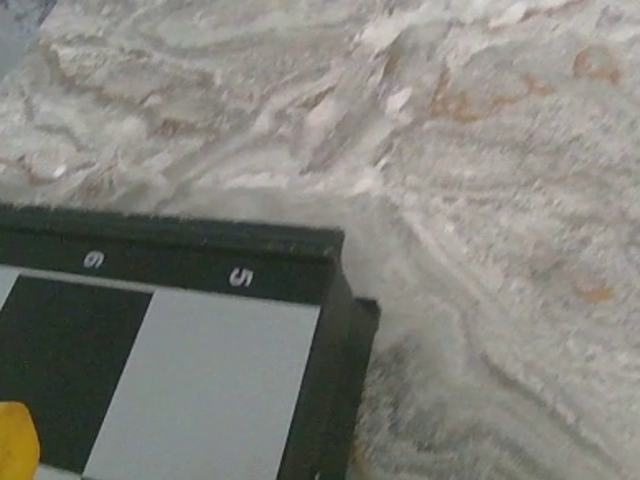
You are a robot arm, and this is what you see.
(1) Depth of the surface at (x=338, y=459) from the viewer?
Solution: 14.8 centimeters
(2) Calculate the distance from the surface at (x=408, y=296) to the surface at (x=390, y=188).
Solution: 3.5 centimeters
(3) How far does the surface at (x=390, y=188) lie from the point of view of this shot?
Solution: 19.1 centimeters
